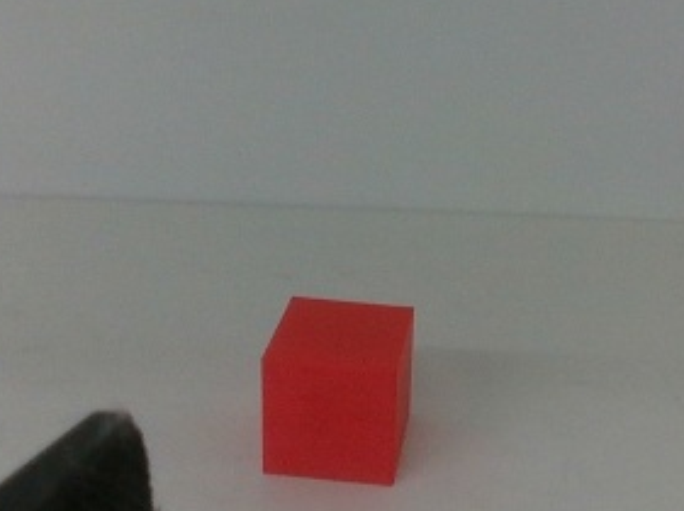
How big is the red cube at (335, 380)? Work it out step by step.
Actual span ≈ 7.0 cm
Edge pixels: (327, 481), (343, 299)
Span in pixels = √((343 - 327)² + (481 - 299)²) = 183 px
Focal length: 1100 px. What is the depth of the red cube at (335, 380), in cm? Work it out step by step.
Distance from the camera = focal length × actual span / span in pixels = 1100 × 7.0 / 183 = 42.1 cm
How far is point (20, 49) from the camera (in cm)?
63.1
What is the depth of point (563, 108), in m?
0.649
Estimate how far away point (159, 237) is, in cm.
58.9
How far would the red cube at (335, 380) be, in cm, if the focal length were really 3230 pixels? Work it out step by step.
Distance from the camera = focal length × actual span / span in pixels = 3230 × 7.0 / 183 = 123.6 cm
